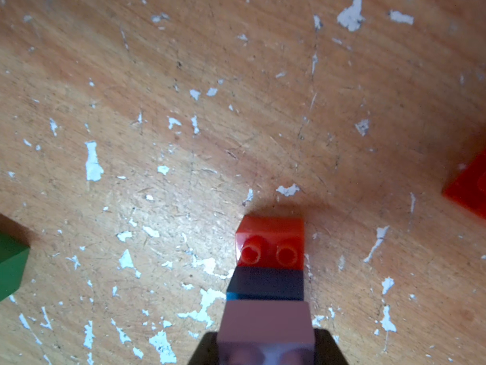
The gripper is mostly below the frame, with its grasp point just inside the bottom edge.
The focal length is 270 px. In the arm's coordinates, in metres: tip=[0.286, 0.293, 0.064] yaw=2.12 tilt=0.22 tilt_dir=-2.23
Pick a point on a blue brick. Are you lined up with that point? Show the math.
Blue brick: at (264, 284)
Going straight down, the gripper lands at: (268, 345)
Error right in the picture ≈ -0.004 m
Error up in the picture ≈ 0.012 m
Picture right, in the arm's axes = (cos(yaw), sin(yaw)) = (cos(2.12), sin(2.12)) = (-0.522, 0.853)
Picture up, in the arm's axes = (-sin(yaw), cos(yaw)) = (-0.853, -0.522)
Move = error right × picture right + error up × picture up = -0.004 × (-0.522, 0.853) + 0.012 × (-0.853, -0.522) = (-0.008, -0.010) m
New position = tip + move = (0.286, 0.293) + (-0.008, -0.010) = (0.278, 0.283) m
Distance to move = √((-0.008)² + (-0.010)²) = 0.013 m
Lined up (within 0.02 m)? 0.013 < 0.02, so yes
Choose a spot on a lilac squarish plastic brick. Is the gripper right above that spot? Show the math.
Lilac squarish plastic brick: at (267, 323)
Going straight down, the gripper lands at: (268, 345)
Error right in the picture ≈ 0.000 m
Error up in the picture ≈ 0.011 m
Picture right, in the arm's axes = (cos(yaw), sin(yaw)) = (cos(2.12), sin(2.12)) = (-0.522, 0.853)
Picture up, in the arm's axes = (-sin(yaw), cos(yaw)) = (-0.853, -0.522)
Move = error right × picture right + error up × picture up = 0.000 × (-0.522, 0.853) + 0.011 × (-0.853, -0.522) = (-0.009, -0.006) m
New position = tip + move = (0.286, 0.293) + (-0.009, -0.006) = (0.277, 0.287) m
Distance to move = √((-0.009)² + (-0.006)²) = 0.011 m
Lined up (within 0.02 m)? 0.011 < 0.02, so yes
